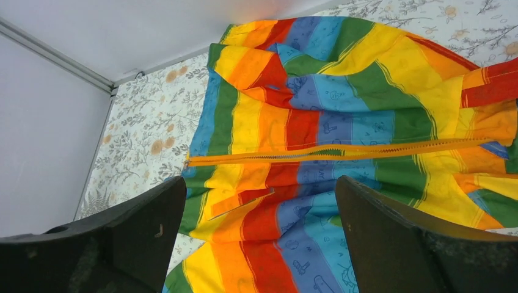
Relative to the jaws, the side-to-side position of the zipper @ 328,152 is 10.2 centimeters right.
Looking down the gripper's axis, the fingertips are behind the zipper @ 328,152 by 17.2 centimeters.
